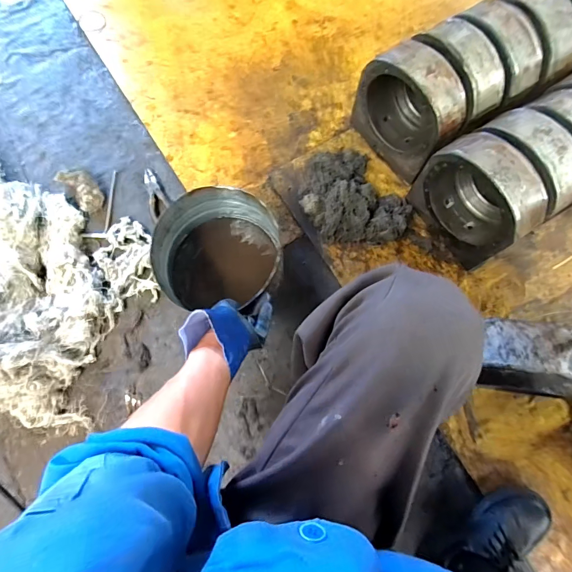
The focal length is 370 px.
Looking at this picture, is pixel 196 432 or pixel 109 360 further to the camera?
pixel 109 360

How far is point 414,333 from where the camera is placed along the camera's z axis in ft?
0.971

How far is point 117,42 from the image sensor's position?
1025 mm

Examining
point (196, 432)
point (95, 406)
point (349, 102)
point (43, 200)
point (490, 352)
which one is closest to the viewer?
point (196, 432)

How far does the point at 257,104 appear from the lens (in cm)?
98.0

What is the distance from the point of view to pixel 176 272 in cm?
86.4

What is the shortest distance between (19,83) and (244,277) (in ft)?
2.718

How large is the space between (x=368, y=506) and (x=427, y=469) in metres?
0.480

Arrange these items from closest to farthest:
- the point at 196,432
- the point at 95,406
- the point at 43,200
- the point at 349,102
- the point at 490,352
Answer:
the point at 196,432
the point at 490,352
the point at 95,406
the point at 43,200
the point at 349,102

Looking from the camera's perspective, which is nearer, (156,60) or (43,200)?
(43,200)

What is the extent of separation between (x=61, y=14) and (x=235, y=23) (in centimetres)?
49.9

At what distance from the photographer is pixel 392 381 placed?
0.296m

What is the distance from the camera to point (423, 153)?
31.97 inches

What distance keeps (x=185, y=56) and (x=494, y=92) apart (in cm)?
78.7

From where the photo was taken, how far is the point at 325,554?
21.9 cm

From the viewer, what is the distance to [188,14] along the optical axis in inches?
41.54

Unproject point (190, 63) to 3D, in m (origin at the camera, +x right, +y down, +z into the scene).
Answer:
(-0.262, -0.613, 1.009)

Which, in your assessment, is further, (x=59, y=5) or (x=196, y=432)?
(x=59, y=5)

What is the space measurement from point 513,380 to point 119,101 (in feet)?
3.624

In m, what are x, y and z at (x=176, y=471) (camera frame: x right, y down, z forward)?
(-0.096, 0.163, 0.322)

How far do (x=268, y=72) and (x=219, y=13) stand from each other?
25.0 cm

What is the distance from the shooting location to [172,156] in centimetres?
92.7

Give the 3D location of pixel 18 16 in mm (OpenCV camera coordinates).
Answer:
(-769, -774, 1053)
